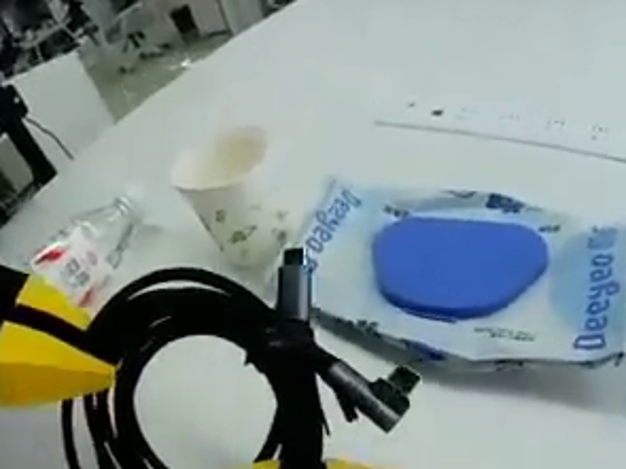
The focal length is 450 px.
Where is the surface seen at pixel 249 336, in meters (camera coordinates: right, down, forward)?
(-0.021, 0.034, 0.147)

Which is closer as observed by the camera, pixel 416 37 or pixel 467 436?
pixel 467 436

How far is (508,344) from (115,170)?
50.2cm

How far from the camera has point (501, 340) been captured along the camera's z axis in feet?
0.66

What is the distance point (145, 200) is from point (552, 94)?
17.00 inches

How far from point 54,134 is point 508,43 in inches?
74.60

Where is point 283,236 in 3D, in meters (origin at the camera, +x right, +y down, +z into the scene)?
(-0.021, 0.001, 0.315)

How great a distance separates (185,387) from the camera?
0.851 feet

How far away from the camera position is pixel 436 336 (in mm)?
218

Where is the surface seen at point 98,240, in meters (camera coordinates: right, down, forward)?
(-0.178, 0.004, 0.343)

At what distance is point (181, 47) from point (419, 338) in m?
4.60

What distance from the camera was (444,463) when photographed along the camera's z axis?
0.610ft

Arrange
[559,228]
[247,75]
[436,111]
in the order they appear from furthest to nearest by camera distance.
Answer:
[247,75], [436,111], [559,228]

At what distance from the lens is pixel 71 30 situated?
14.308ft

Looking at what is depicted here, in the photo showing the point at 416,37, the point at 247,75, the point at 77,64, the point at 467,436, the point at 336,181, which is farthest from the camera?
the point at 77,64

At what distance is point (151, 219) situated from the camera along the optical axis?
414 millimetres

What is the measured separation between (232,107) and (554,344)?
481 mm

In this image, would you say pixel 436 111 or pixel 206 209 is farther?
pixel 436 111

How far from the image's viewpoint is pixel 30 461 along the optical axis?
239 millimetres

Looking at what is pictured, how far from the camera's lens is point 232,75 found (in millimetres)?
660

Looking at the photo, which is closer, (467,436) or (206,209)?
(467,436)

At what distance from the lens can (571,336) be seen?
18.4 cm

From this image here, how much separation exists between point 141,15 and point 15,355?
5.04 m
